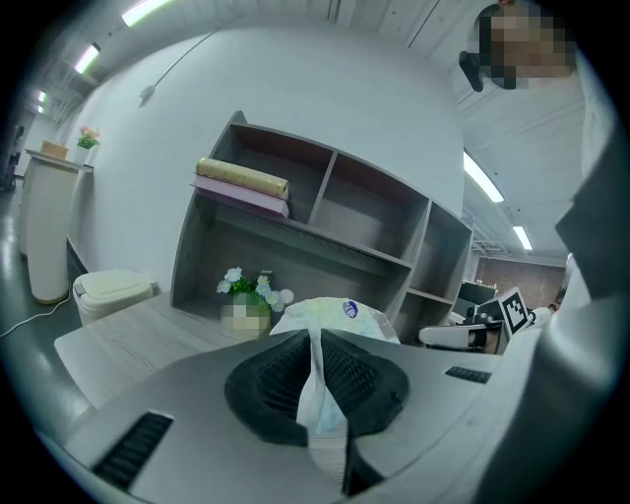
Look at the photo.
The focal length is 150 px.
Question: hey which is further back, the surface at column 291, row 165 or the surface at column 239, row 123
Format: JSON
Answer: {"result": "surface at column 291, row 165"}

Question: I want to know how far the surface at column 268, row 253 is from the surface at column 235, row 262. Give it in cm. Format: JSON
Answer: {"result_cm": 11}

Question: How far apart are the surface at column 239, row 123 and the surface at column 231, row 153 in real space, point to point? Give it in cm. Format: JSON
Answer: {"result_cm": 9}

Question: the depth at the surface at column 268, row 253? Give it in cm. Format: JSON
Answer: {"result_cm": 46}

